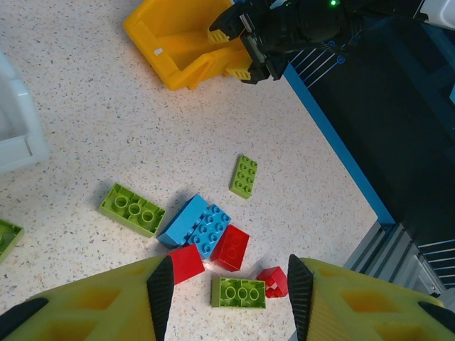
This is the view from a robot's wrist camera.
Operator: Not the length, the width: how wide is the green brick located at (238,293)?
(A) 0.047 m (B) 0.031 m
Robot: (B)
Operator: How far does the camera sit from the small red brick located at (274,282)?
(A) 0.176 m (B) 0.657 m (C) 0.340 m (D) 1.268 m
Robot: (C)
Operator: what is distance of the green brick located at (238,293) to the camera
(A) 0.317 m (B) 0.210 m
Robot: (A)
